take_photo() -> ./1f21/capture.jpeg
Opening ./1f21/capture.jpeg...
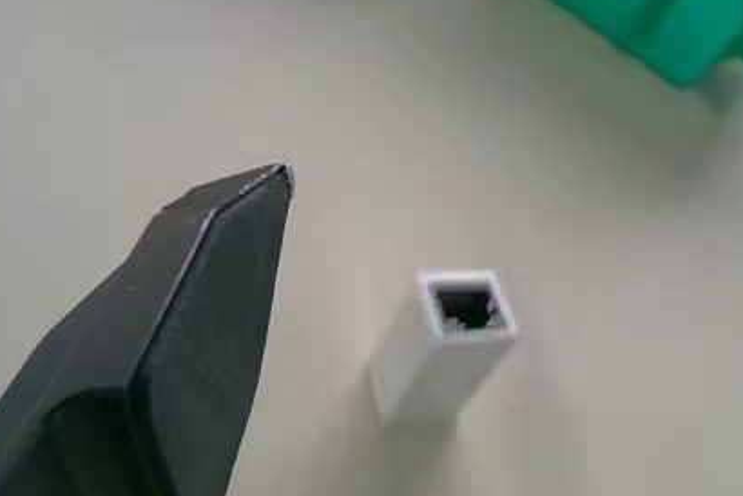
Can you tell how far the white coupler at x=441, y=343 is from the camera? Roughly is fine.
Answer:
144mm or so.
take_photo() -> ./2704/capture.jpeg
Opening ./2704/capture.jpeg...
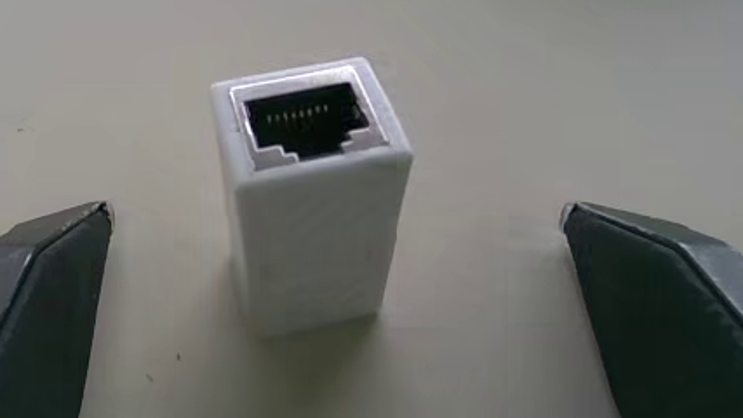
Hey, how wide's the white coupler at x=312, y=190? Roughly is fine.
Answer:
It measures about 21mm.
